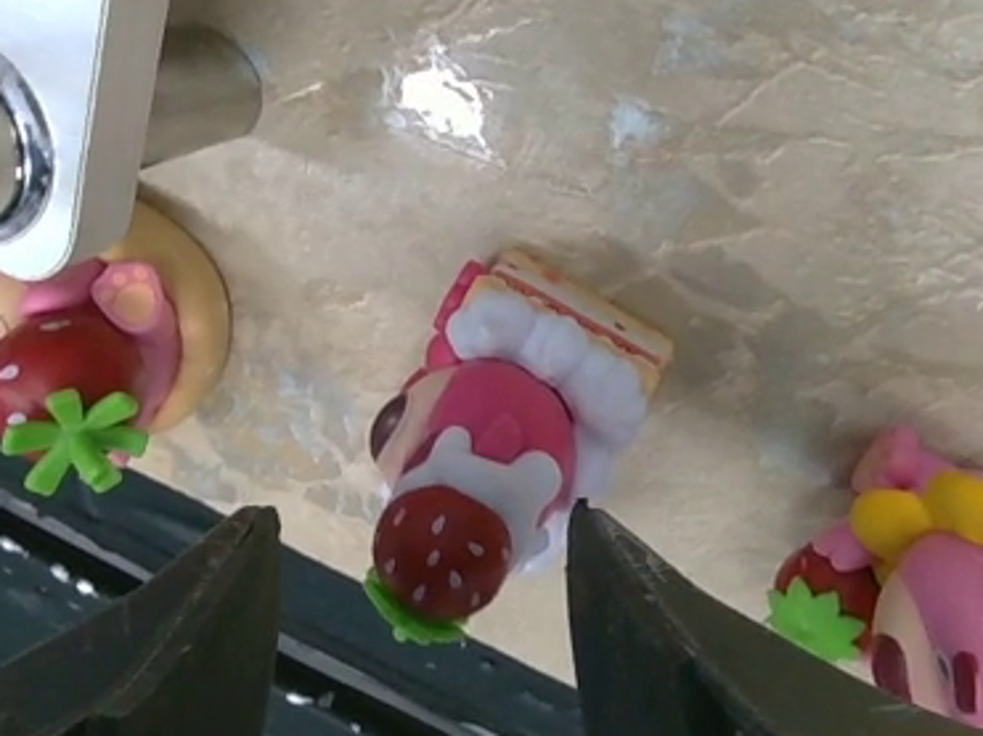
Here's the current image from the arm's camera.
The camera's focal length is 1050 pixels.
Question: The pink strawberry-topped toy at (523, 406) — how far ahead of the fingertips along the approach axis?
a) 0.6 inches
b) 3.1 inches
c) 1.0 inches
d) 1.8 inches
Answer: c) 1.0 inches

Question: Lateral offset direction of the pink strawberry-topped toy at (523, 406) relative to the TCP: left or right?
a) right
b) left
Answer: a) right

